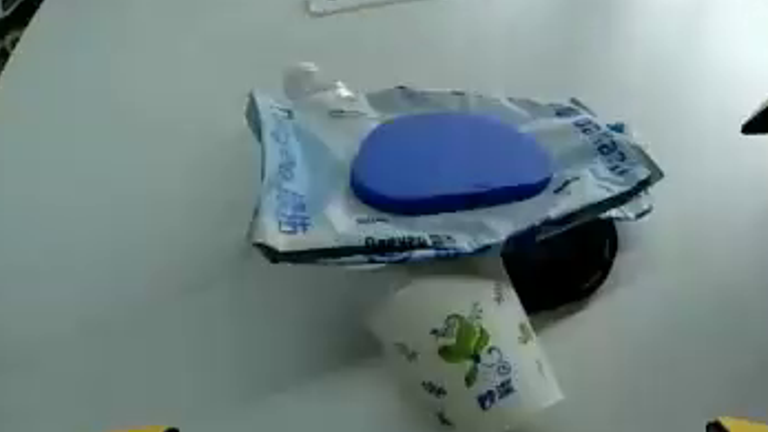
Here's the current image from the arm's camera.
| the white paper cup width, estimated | 0.062 metres. |
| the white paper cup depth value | 0.195 metres. |
